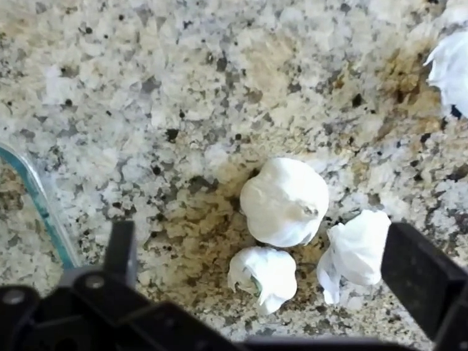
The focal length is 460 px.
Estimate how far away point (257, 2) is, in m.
0.284
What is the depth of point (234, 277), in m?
0.331
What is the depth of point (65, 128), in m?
0.313
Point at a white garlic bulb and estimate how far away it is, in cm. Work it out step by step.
Position in the image: (261, 264)
Opposite edges: (238, 253), (291, 297)
Size in the image = sqrt((291 - 238)**2 + (297 - 253)**2) = 69 px
Physical size ~ 5.1 cm
Distance = focal length * physical size / size in the image = 460 * 5.1 / 69 = 34.0 cm
